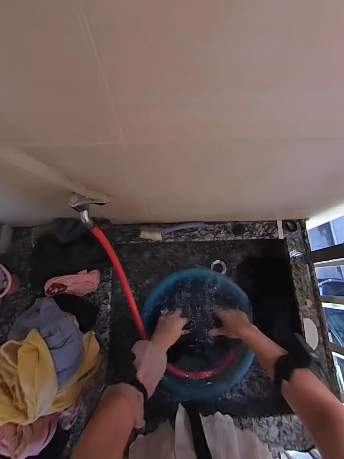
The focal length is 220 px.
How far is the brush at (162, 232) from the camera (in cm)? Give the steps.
Edge pixels: (139, 233), (205, 227)
Actual size parallel to the image plane: about 20.3 cm
Size in the image = sqrt((205 - 139)^2 + (233 - 227)^2) = 66 px
Depth = focal length * actual size / size in the image = 220 * 20.3 / 66 = 67.7 cm
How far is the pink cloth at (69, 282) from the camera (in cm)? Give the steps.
Edge pixels: (44, 292), (100, 279)
Actual size parallel to the image plane: about 15.4 cm
Size in the image = sqrt((100 - 44)^2 + (292 - 279)^2) = 57 px
Depth = focal length * actual size / size in the image = 220 * 15.4 / 57 = 59.4 cm
